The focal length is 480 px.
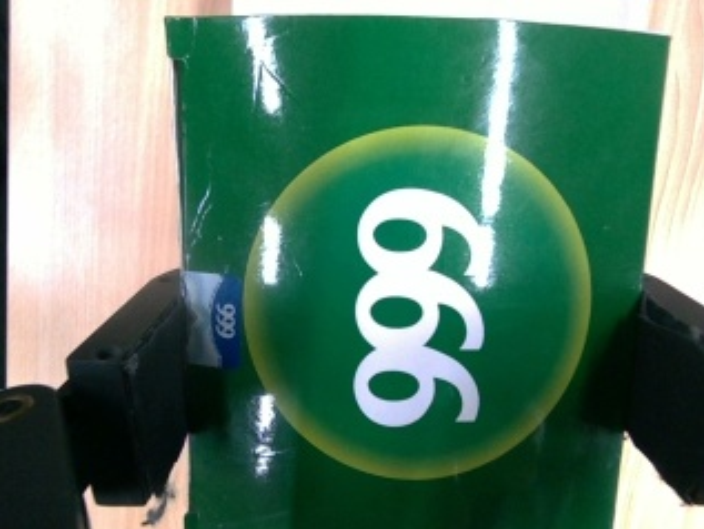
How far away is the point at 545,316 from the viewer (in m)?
0.075

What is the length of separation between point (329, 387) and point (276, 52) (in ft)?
0.165

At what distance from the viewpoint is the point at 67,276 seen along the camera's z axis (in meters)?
0.322

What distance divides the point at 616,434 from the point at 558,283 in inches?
1.20

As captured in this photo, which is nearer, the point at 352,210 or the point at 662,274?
the point at 352,210

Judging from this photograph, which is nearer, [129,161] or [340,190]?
[340,190]

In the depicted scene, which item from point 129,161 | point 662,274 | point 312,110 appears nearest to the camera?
point 312,110

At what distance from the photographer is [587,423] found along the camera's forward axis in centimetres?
8.0

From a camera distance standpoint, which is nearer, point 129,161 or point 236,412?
point 236,412

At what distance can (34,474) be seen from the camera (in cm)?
5.3

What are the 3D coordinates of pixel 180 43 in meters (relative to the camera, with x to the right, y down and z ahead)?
(-0.025, -0.032, 0.070)

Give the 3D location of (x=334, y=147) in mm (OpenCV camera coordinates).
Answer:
(-3, -17, 70)

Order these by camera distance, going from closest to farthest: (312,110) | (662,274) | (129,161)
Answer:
(312,110) → (129,161) → (662,274)

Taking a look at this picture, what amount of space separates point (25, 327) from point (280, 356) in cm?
32.5

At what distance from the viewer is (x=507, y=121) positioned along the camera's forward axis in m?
0.069

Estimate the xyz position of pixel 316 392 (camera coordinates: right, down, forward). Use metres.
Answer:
(-0.006, 0.020, 0.076)

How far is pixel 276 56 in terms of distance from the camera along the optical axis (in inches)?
2.67

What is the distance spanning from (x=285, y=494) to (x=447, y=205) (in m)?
0.054

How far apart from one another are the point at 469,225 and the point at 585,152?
21 millimetres

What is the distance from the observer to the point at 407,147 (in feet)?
0.228

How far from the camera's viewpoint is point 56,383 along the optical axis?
1.089 feet

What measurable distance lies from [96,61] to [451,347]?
0.321 m

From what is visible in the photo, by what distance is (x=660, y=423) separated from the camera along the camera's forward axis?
0.245 feet
